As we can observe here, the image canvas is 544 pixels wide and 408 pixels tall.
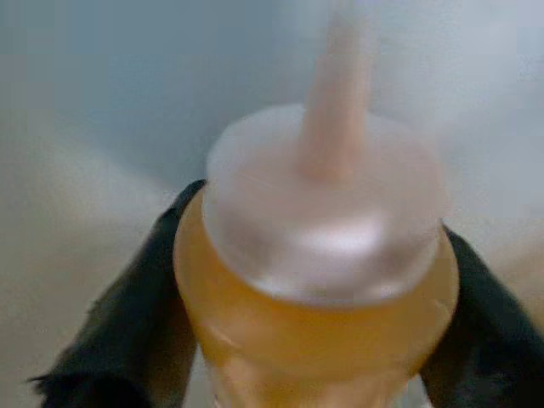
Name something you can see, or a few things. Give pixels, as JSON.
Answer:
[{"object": "orange squeeze bottle", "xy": [314, 339]}, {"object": "pale nozzle cap", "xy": [327, 212]}]

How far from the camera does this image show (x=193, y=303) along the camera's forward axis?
5.9 cm

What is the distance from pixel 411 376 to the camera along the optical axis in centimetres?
6.3

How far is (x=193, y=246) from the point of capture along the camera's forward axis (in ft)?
0.20

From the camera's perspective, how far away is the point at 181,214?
67mm

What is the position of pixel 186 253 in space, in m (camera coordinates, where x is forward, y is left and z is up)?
(0.062, 0.015, -0.010)

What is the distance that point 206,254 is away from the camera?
6.2 cm

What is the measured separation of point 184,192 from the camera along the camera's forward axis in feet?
0.24

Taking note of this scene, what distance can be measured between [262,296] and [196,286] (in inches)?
0.45

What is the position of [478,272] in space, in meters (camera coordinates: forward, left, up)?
(0.062, -0.038, -0.013)

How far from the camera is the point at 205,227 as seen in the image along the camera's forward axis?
65mm

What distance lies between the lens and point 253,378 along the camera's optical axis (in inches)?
2.32
